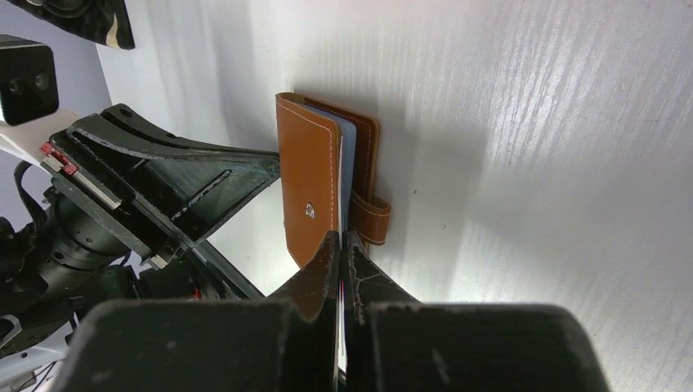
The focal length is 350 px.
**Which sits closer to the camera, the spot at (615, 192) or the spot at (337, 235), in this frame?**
The spot at (615, 192).

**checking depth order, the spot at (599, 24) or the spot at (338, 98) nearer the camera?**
The spot at (599, 24).

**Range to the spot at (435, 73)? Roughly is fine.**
14 centimeters.

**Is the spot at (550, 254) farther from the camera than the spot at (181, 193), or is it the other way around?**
The spot at (181, 193).

